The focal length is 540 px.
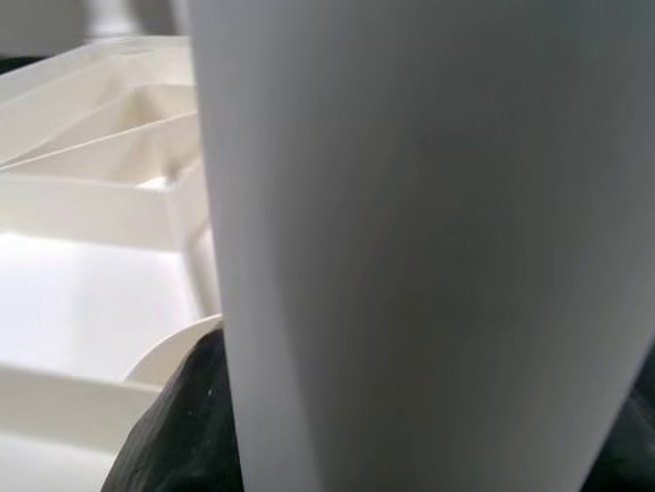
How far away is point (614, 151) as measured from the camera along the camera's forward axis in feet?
0.158

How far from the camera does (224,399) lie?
0.063 m

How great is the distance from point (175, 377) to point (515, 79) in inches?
2.06

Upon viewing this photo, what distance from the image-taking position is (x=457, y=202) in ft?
0.162

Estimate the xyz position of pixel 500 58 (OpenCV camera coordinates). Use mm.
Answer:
(14, -16, 45)

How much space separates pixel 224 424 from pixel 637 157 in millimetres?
50

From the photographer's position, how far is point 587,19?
44 millimetres

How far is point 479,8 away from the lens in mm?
44

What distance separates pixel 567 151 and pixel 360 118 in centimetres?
1.9

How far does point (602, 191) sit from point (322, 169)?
0.026 meters

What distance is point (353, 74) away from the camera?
0.153ft

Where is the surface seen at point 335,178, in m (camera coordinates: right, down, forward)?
(0.001, -0.006, 0.050)

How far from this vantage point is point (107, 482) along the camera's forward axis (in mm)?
59

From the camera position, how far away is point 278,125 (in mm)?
49

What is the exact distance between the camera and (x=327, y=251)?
0.052 meters

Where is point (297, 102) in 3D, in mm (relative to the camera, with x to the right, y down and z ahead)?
(-3, -13, 48)
